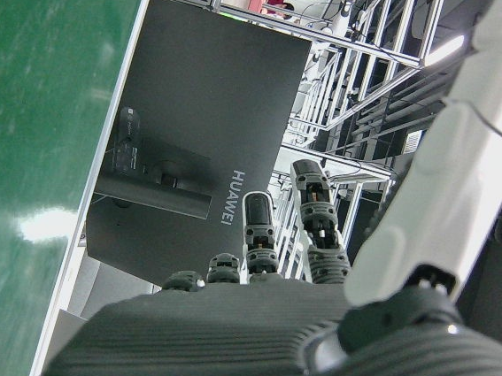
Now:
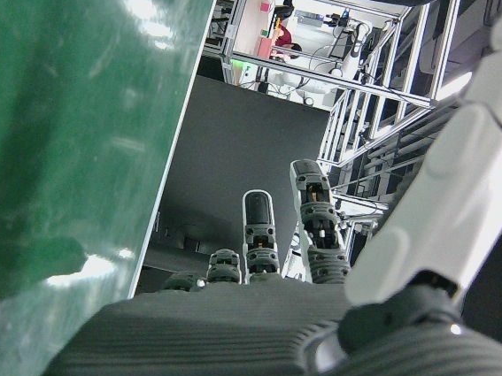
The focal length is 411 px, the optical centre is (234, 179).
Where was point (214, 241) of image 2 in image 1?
[193, 178]
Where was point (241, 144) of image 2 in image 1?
[220, 75]
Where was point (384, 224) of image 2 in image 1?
on the gripper
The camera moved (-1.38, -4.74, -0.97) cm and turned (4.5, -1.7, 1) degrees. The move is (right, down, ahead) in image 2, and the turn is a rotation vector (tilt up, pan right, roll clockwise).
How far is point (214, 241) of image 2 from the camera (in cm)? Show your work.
Same point in image 1: (193, 178)
Lens distortion: small
Without the rotation = (193, 178) rotated by (-4.5, 1.7, -1) degrees = (205, 211)
Disparity in y = 211 - 241 = -30 px
Pixels from centre = 211 - 179 = 32 px
Depth = (focal length * move down - pixels from centre * move ahead) / disparity = (411 * (-4.74) - 32 * (-0.97)) / (-30) = (-1948.14 - (-31.04)) / (-30) = -1917.1 / (-30) = 63.9 cm
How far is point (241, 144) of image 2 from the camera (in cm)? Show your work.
Same point in image 1: (220, 75)
Lens distortion: small
Without the rotation = (220, 75) rotated by (-4.5, 1.7, -1) degrees = (231, 109)
Disparity in y = 109 - 144 = -35 px
Pixels from centre = 109 - 179 = -70 px
Depth = (focal length * move down - pixels from centre * move ahead) / disparity = (411 * (-4.74) - (-70) * (-0.97)) / (-35) = (-1948.14 - 67.9) / (-35) = -2016.04 / (-35) = 57.6 cm
